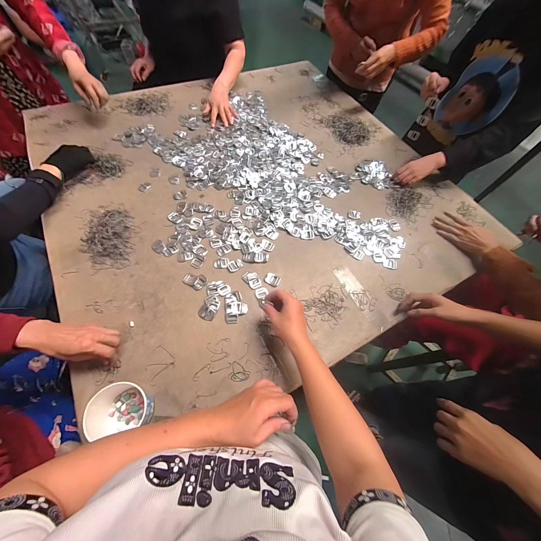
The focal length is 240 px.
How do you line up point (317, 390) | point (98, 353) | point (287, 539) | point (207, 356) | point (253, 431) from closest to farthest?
point (287, 539) → point (253, 431) → point (317, 390) → point (98, 353) → point (207, 356)

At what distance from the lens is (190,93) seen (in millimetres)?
958

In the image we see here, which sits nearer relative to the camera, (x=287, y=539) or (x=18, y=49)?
(x=287, y=539)

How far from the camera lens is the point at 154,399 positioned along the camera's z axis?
46.4 centimetres

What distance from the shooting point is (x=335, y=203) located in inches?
29.22

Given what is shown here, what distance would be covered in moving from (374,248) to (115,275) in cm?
68.7

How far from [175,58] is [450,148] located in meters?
1.089

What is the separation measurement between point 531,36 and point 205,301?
1148mm

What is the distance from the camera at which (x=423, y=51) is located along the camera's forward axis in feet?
2.828

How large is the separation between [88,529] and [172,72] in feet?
4.441

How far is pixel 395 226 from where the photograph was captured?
712mm

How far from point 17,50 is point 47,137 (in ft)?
0.915

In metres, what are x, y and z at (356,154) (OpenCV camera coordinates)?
(0.312, -0.421, 0.858)

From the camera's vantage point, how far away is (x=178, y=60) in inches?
37.73

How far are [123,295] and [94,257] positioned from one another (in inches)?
5.30

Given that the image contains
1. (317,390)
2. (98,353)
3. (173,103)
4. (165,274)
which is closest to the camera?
(317,390)

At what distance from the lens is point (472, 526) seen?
421 mm

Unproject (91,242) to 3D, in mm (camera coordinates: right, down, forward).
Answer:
(-460, -73, 607)

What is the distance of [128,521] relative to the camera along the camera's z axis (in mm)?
190

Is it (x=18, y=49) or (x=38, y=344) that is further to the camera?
(x=18, y=49)

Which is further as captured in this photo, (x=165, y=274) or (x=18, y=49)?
(x=18, y=49)

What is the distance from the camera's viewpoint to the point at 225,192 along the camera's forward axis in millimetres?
731

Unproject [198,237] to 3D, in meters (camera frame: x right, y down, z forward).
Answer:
(-0.197, -0.090, 0.642)
